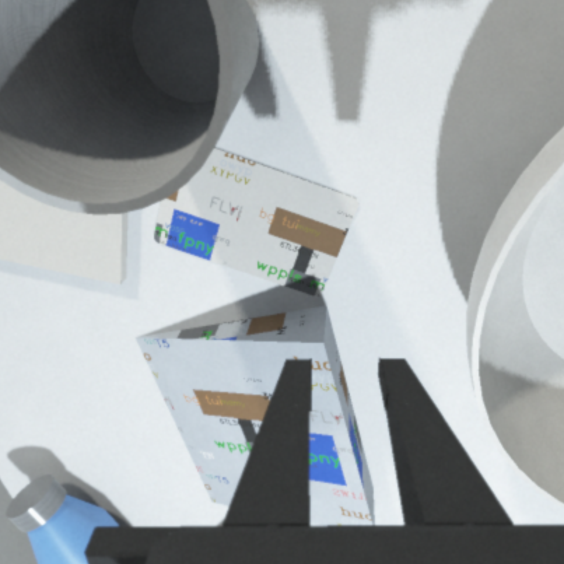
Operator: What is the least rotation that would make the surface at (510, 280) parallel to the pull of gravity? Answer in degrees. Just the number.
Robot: 51
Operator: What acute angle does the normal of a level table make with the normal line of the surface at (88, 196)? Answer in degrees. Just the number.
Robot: 81
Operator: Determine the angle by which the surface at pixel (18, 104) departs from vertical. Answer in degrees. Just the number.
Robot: 7
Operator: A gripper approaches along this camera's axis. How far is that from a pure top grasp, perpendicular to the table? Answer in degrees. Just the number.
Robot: 29
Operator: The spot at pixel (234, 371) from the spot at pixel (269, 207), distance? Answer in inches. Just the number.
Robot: 3
